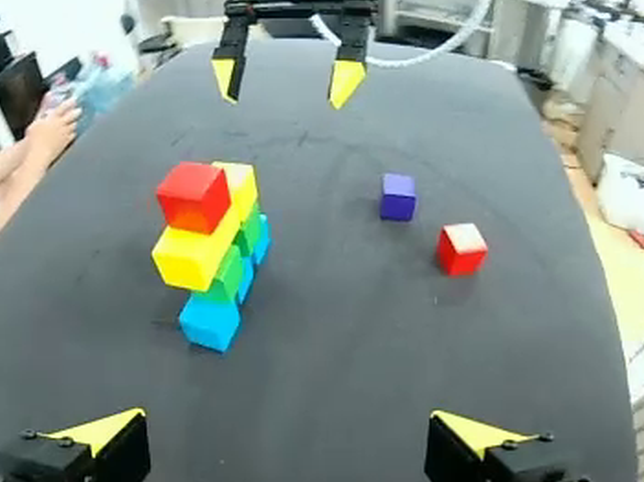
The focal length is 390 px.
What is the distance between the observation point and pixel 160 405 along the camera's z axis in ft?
0.75

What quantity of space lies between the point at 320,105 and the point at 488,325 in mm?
370

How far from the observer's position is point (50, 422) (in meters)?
0.21

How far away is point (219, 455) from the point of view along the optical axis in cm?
20.8

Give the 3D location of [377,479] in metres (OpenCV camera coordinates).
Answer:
(0.036, 0.142, 0.200)

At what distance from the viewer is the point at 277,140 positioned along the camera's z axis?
452 millimetres

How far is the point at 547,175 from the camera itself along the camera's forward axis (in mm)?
420

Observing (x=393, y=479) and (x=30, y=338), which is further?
(x=30, y=338)

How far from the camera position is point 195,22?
4.676ft

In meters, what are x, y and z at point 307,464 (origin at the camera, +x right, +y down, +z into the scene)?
(-0.007, 0.135, 0.206)

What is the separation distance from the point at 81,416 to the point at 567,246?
0.46 metres

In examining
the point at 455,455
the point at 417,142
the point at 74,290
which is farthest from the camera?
the point at 417,142

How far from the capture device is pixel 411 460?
0.21 m

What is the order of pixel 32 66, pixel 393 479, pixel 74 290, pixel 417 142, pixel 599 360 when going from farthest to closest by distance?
pixel 32 66 > pixel 417 142 > pixel 74 290 > pixel 599 360 > pixel 393 479

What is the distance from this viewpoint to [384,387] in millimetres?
244

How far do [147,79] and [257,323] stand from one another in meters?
0.58

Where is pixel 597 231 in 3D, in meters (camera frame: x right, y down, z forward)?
(1.267, -0.074, 1.448)

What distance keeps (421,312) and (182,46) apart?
1.73m

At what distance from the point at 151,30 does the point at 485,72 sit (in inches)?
114.11

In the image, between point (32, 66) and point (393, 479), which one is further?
point (32, 66)

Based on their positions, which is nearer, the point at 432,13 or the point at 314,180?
the point at 314,180

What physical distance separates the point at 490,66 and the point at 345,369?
688 millimetres

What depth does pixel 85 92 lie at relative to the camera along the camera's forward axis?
1692mm
